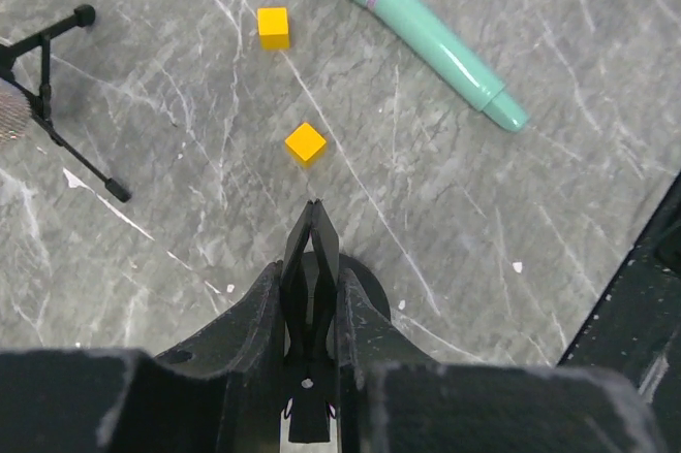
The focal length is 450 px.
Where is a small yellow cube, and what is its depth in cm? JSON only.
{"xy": [306, 142], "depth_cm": 36.5}
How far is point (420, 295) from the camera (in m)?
0.375
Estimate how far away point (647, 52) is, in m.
0.425
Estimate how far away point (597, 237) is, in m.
0.391
